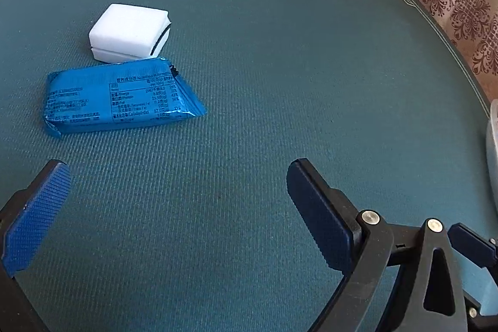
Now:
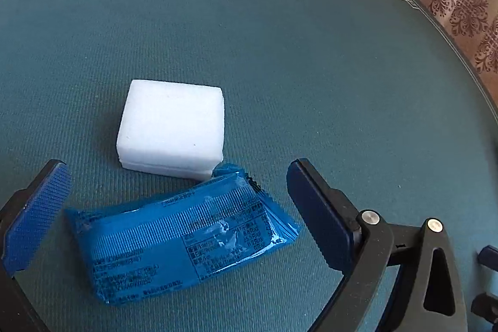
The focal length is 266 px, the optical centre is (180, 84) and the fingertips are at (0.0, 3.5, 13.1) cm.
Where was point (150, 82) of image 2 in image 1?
[121, 6]
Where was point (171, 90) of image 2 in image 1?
[132, 10]
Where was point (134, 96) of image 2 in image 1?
[107, 12]
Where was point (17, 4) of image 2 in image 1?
out of view
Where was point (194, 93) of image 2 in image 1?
[147, 12]
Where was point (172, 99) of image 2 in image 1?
[132, 14]
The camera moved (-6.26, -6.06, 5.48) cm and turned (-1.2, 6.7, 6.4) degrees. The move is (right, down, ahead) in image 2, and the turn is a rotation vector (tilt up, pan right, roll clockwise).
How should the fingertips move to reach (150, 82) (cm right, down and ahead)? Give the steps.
In image 1: (121, 6)
Lens distortion: small
Without the rotation = (121, 6) rotated by (1.2, -6.7, -6.4) degrees = (78, 6)
Disparity in y = 6 - 82 = -76 px
Pixels from centre = 6 - 84 = -78 px
Depth = (focal length × move down - pixels from centre × move ahead) / disparity = (266 × (-6.06) - (-78) × 5.48) / (-76) = (-1611.96 - (-427.44)) / (-76) = -1184.52 / (-76) = 15.6 cm
Right of the camera = (x - centre x) × depth / focal length = (150 - 180) × 15.6 / 266 = -1.8 cm
Down from the camera = (y - centre y) × depth / focal length = (82 - 84) × 15.6 / 266 = -0.1 cm
Offset = (right, down, depth) - fingertips = (-1.8, -0.1, 15.6) - (0.0, 3.5, 13.1) = (-1.8, -3.6, 2.5) cm
Between the fingers? no
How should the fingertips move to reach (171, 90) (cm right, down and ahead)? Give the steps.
In image 1: (132, 10)
Lens distortion: small
Without the rotation = (132, 10) rotated by (1.2, -6.7, -6.4) degrees = (90, 9)
Disparity in x = 90 - 171 = -81 px
Pixels from centre = 90 - 180 = -90 px
Depth = (focal length × move right - pixels from centre × move ahead) / disparity = (266 × (-6.26) - (-90) × 5.48) / (-81) = (-1665.16 - (-493.2)) / (-81) = -1171.96 / (-81) = 14.5 cm
Right of the camera = (x - centre x) × depth / focal length = (171 - 180) × 14.5 / 266 = -0.5 cm
Down from the camera = (y - centre y) × depth / focal length = (90 - 84) × 14.5 / 266 = 0.3 cm
Offset = (right, down, depth) - fingertips = (-0.5, 0.3, 14.5) - (0.0, 3.5, 13.1) = (-0.5, -3.2, 1.4) cm
Between the fingers? no
